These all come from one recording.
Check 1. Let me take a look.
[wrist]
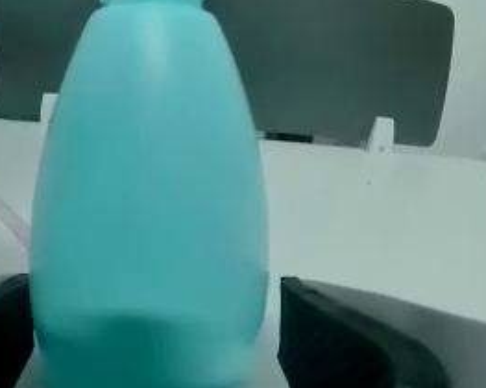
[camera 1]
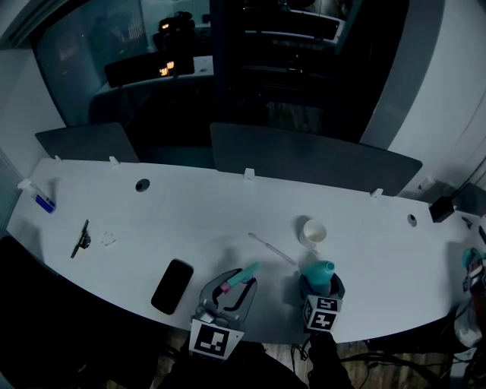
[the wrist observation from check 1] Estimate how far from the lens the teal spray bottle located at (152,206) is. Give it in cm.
5.5 cm.
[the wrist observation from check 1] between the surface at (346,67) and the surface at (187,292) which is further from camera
The surface at (346,67).
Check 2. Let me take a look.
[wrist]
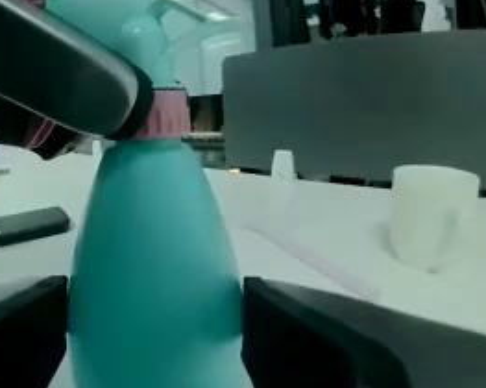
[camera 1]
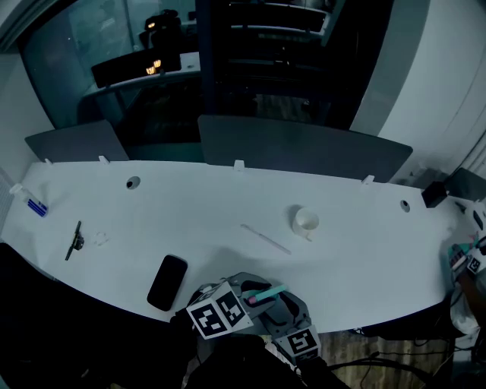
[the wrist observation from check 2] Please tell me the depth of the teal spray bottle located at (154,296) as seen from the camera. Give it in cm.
7.5 cm.
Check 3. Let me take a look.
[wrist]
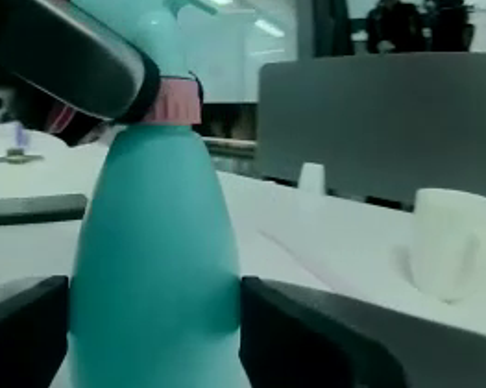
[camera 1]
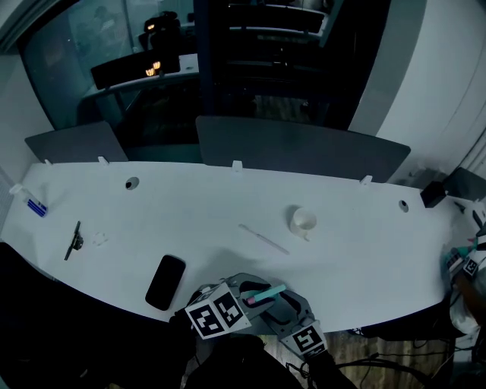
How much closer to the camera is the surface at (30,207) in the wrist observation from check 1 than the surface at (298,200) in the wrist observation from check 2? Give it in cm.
26.7 cm.
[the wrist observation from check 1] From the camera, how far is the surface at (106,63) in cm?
5.1 cm.
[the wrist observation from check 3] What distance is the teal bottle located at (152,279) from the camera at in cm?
7.6 cm.
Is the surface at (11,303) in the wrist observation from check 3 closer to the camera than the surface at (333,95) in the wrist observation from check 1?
Yes.
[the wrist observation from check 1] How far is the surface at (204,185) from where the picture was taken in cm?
5.9 cm.
